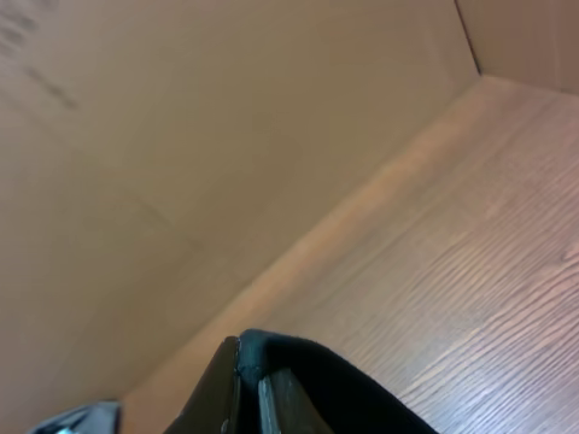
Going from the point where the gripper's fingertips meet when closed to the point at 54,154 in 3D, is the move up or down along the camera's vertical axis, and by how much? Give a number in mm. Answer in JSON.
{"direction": "up", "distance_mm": 130}

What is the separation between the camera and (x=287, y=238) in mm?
846

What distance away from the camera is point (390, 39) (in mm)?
724

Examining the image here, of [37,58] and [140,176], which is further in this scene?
[140,176]

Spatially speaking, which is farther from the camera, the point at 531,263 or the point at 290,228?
the point at 290,228

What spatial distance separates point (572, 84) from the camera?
0.697m

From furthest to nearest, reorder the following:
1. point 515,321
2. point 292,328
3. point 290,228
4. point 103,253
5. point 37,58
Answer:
point 290,228 > point 292,328 > point 103,253 > point 515,321 > point 37,58

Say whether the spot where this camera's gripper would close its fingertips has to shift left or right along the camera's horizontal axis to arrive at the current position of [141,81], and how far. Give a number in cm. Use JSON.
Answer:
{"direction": "left", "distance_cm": 21.4}

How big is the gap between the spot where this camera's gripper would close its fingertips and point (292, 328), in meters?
0.673

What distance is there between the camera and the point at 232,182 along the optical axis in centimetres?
72.2

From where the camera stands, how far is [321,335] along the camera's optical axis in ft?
2.300

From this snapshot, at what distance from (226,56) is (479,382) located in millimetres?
592

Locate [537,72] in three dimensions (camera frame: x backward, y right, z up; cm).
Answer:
(-73.4, 43.5, 25.5)

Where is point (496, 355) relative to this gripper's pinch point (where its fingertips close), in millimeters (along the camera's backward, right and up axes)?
(-454, 283, -149)

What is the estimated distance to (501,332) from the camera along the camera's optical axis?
560mm

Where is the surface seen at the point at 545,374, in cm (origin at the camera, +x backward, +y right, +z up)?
(-51.0, 31.1, -19.2)

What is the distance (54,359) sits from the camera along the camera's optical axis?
28.68 inches

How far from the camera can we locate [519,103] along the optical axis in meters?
0.759

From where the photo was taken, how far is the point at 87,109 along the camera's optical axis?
21.79 inches

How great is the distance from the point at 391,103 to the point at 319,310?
16.85 inches

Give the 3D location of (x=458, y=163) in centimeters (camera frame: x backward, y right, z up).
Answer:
(-75.4, 30.9, 9.9)

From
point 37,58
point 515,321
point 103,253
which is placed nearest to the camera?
point 37,58

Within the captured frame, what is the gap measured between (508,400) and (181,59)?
64.4cm

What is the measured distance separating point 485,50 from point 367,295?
1.732ft

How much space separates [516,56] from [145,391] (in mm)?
1010

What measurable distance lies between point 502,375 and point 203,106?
57.5 cm

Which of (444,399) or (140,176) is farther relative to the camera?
(140,176)
